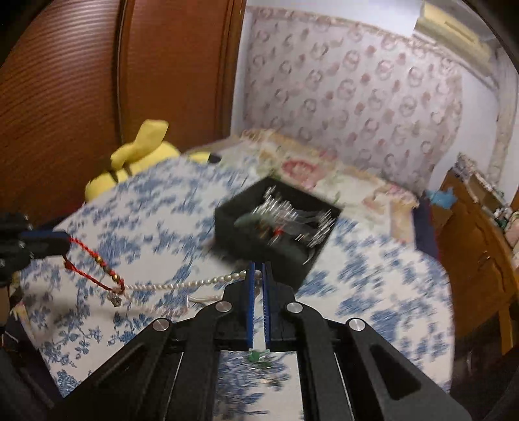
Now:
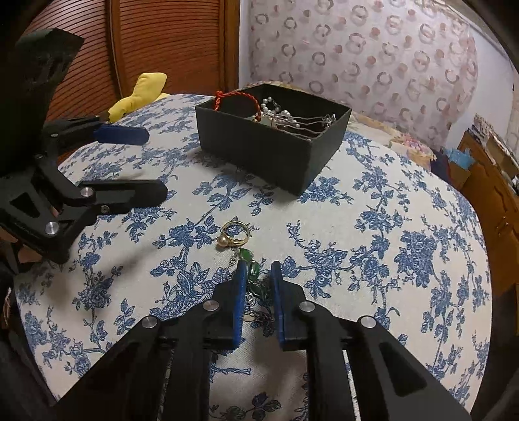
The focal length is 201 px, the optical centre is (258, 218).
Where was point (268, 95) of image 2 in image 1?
[269, 184]
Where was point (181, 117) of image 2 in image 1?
[189, 192]
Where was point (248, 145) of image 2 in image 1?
[260, 254]
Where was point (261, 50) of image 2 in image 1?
[256, 92]
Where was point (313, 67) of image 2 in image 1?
[304, 114]
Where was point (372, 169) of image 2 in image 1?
[355, 256]
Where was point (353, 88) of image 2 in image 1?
[341, 134]
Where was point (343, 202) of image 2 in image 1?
[328, 295]
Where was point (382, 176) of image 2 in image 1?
[363, 262]
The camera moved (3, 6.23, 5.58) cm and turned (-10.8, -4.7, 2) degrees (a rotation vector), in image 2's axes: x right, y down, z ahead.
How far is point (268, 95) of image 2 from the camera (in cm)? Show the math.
Match in image 1: (269, 184)
Lens distortion: too large to triangulate
Depth ≈ 24.3 cm
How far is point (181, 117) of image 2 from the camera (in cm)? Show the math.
Match in image 1: (189, 192)
Lens distortion: too large to triangulate
Depth ≈ 28.8 cm
